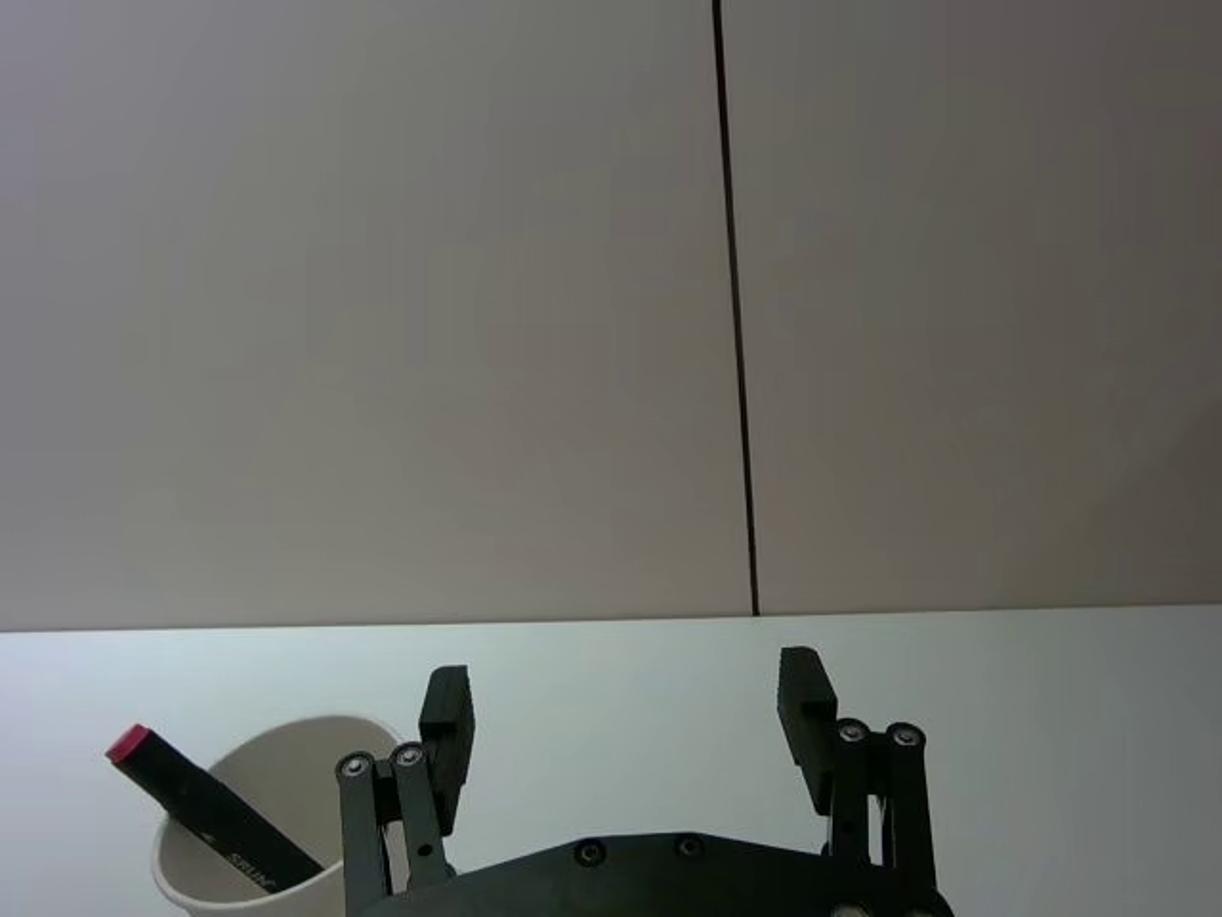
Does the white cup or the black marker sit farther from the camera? white cup
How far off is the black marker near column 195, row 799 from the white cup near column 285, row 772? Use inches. 1.8
